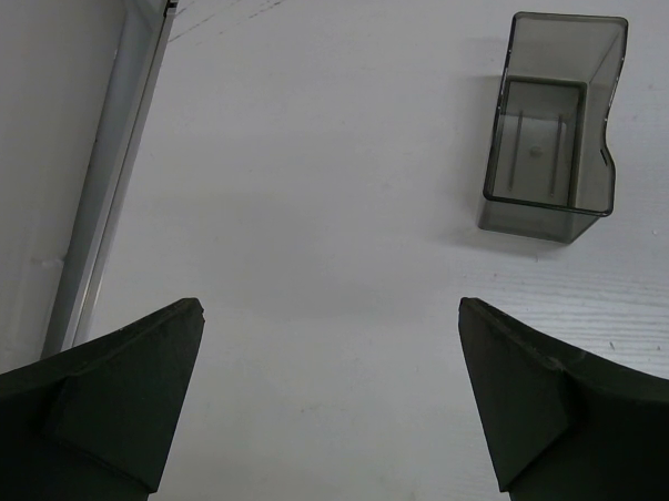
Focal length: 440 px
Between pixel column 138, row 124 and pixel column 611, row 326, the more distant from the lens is pixel column 138, row 124.
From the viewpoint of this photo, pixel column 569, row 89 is 37.0 cm away.
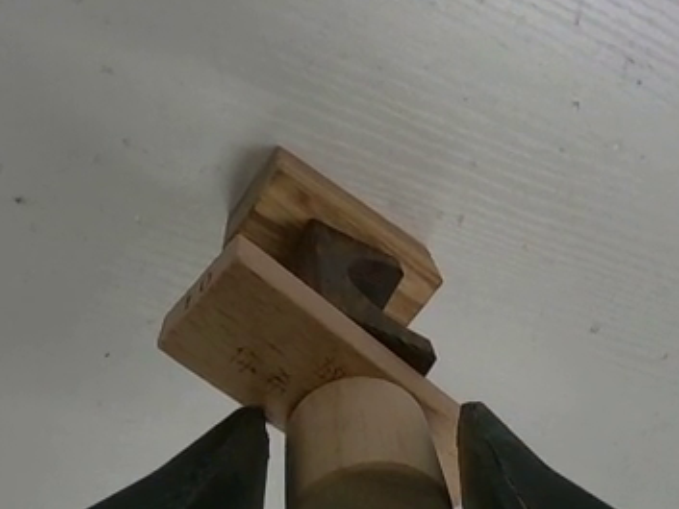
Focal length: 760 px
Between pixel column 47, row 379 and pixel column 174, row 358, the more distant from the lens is pixel column 47, row 379.
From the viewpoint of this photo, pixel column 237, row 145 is 23.6 cm away.
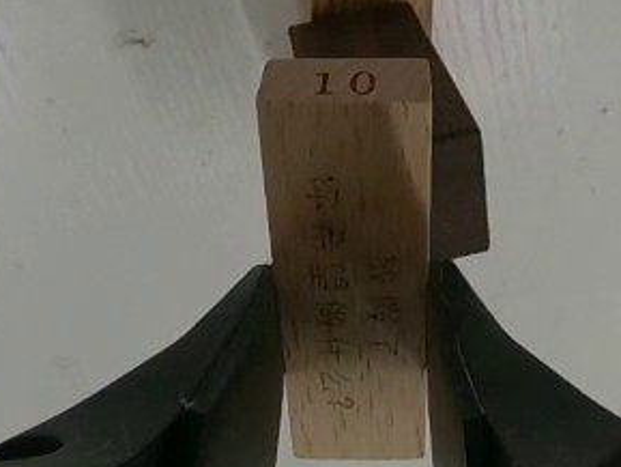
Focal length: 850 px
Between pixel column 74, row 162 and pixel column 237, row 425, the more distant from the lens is pixel column 74, row 162.
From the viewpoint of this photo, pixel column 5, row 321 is 27.9 cm away.
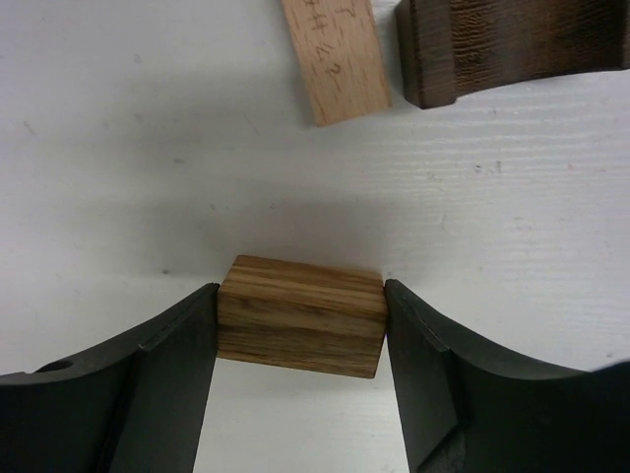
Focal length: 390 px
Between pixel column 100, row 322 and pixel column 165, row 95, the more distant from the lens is pixel column 100, row 322.
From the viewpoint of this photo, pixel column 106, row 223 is 15.6 cm away.
